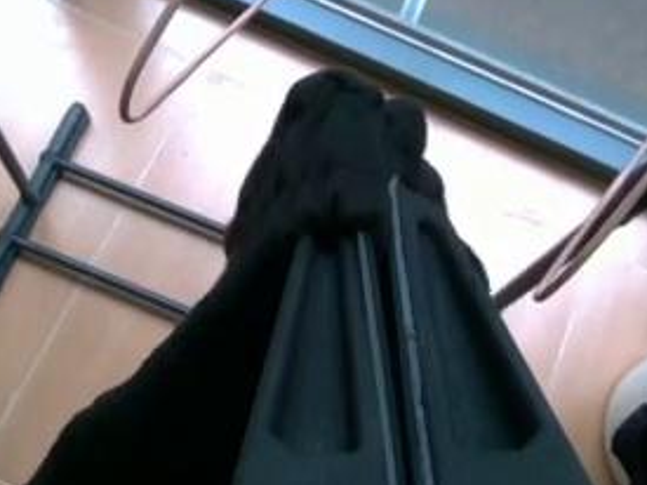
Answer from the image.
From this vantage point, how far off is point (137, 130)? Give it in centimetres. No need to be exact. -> 139cm.
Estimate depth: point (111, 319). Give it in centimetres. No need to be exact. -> 128cm.
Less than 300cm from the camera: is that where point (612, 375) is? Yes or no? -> Yes.
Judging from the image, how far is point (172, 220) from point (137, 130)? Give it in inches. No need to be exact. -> 7in.
